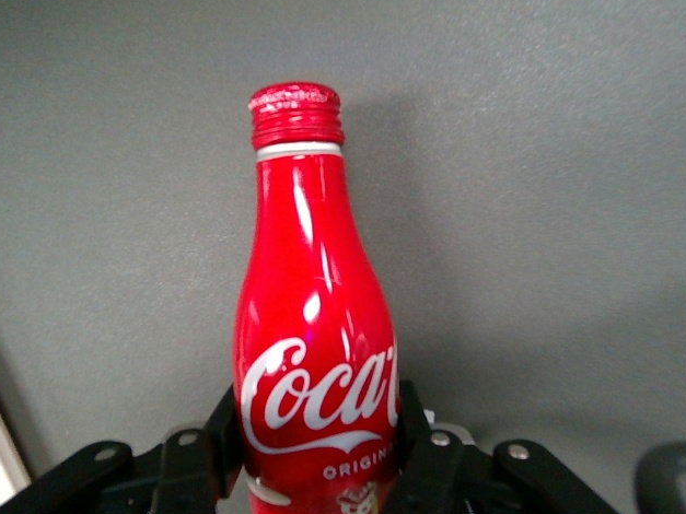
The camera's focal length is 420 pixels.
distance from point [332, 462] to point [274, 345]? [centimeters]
~3.4 centimeters.
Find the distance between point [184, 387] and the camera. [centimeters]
~17.9 centimeters.
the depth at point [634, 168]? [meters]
~0.139 meters.
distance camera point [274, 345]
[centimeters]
~10.5 centimeters.
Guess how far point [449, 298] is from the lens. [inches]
~6.1 inches.
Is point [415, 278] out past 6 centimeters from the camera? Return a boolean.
True
